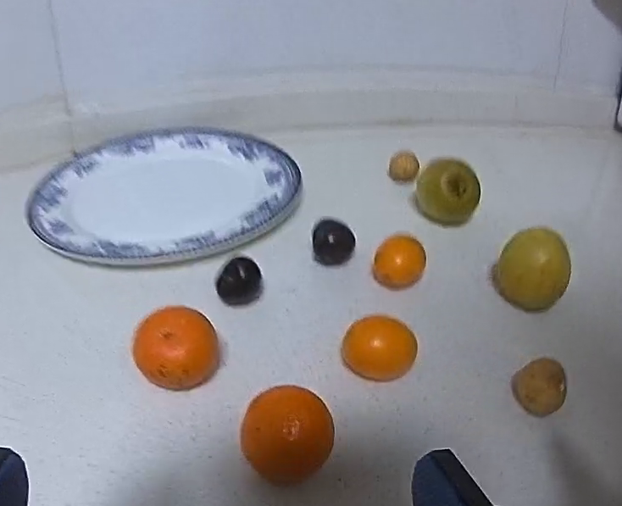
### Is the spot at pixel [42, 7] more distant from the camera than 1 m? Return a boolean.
False

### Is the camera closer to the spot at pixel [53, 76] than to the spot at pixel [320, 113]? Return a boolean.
True

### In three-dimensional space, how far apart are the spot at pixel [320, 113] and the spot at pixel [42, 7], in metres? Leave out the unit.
0.29

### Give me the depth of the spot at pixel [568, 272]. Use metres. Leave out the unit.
0.29

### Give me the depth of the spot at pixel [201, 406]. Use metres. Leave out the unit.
0.23

